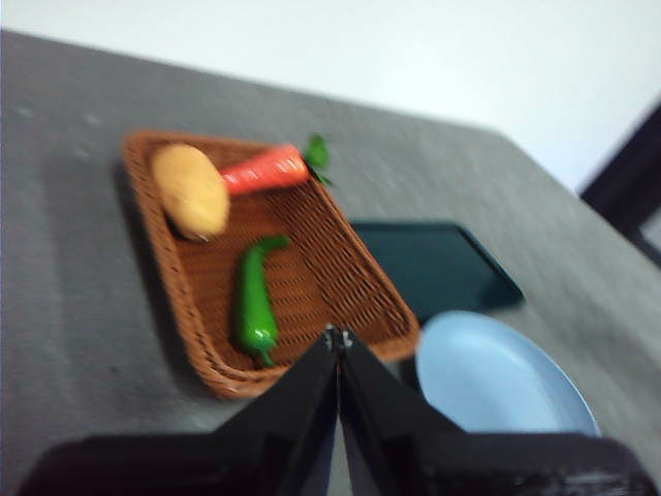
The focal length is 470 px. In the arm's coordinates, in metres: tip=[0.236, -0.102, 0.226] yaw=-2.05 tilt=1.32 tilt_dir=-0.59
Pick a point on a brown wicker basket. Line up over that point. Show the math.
Brown wicker basket: pixel (324, 279)
Going straight down, the gripper lands: below the picture
Error right in the picture ≈ 0.063 m
Error up in the picture ≈ 0.264 m
Picture right, in the arm's axes = (cos(yaw), sin(yaw)) = (cos(-2.05), sin(-2.05)) = (-0.461, -0.887)
Picture up, in the arm's axes = (-sin(yaw), cos(yaw)) = (0.887, -0.461)
Move = error right × picture right + error up × picture up = 0.063 × (-0.461, -0.887) + 0.264 × (0.887, -0.461) = (0.205, -0.178) m
Target = tip + move = (0.236, -0.102) + (0.205, -0.178) = (0.441, -0.280) m
Distance to move = √(0.205² + (-0.178)²) = 0.271 m
Lined up already (within 0.02 m)? 0.271 ≥ 0.02, so no
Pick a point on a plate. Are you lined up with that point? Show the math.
Plate: pixel (492, 381)
Going straight down, the gripper lands: below the picture
Error right in the picture ≈ 0.257 m
Error up in the picture ≈ 0.216 m
Picture right, in the arm's axes = (cos(yaw), sin(yaw)) = (cos(-2.05), sin(-2.05)) = (-0.461, -0.887)
Picture up, in the arm's axes = (-sin(yaw), cos(yaw)) = (0.887, -0.461)
Move = error right × picture right + error up × picture up = 0.257 × (-0.461, -0.887) + 0.216 × (0.887, -0.461) = (0.073, -0.328) m
Target = tip + move = (0.236, -0.102) + (0.073, -0.328) = (0.309, -0.430) m
Distance to move = √(0.073² + (-0.328)²) = 0.336 m
Lined up (within 0.02 m)? 0.336 ≥ 0.02, so no
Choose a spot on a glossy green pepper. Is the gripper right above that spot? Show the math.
Glossy green pepper: pixel (255, 328)
Going straight down, the gripper lands: below the picture
Error right in the picture ≈ 0.002 m
Error up in the picture ≈ 0.160 m
Picture right, in the arm's axes = (cos(yaw), sin(yaw)) = (cos(-2.05), sin(-2.05)) = (-0.461, -0.887)
Picture up, in the arm's axes = (-sin(yaw), cos(yaw)) = (0.887, -0.461)
Move = error right × picture right + error up × picture up = 0.002 × (-0.461, -0.887) + 0.160 × (0.887, -0.461) = (0.141, -0.076) m
Target = tip + move = (0.236, -0.102) + (0.141, -0.076) = (0.377, -0.178) m
Distance to move = √(0.141² + (-0.076)²) = 0.160 m
Lined up (within 0.02 m)? 0.160 ≥ 0.02, so no
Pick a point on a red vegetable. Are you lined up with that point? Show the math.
Red vegetable: pixel (279, 167)
Going straight down, the gripper lands: below the picture
Error right in the picture ≈ -0.010 m
Error up in the picture ≈ 0.352 m
Picture right, in the arm's axes = (cos(yaw), sin(yaw)) = (cos(-2.05), sin(-2.05)) = (-0.461, -0.887)
Picture up, in the arm's axes = (-sin(yaw), cos(yaw)) = (0.887, -0.461)
Move = error right × picture right + error up × picture up = -0.010 × (-0.461, -0.887) + 0.352 × (0.887, -0.461) = (0.317, -0.153) m
Target = tip + move = (0.236, -0.102) + (0.317, -0.153) = (0.553, -0.255) m
Distance to move = √(0.317² + (-0.153)²) = 0.352 m
Lined up (within 0.02 m)? 0.352 ≥ 0.02, so no
